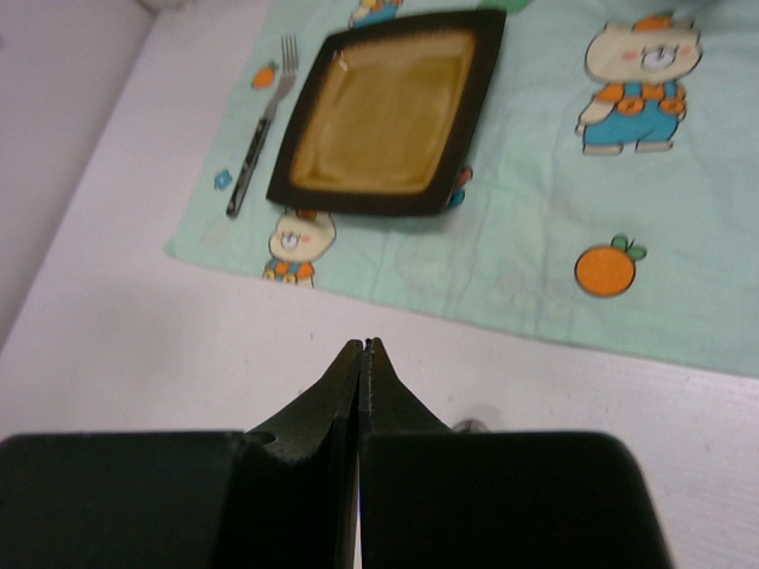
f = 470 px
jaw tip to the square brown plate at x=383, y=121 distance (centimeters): 32
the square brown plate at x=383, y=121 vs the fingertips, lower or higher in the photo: higher
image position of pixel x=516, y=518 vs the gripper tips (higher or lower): lower
